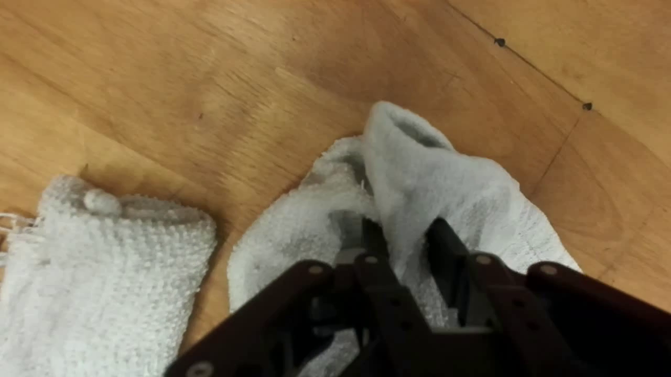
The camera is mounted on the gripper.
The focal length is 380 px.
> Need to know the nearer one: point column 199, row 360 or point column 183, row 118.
Point column 199, row 360.
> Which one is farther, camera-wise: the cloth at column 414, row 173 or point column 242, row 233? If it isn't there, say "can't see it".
Point column 242, row 233.
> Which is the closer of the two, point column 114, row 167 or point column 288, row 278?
Point column 288, row 278.
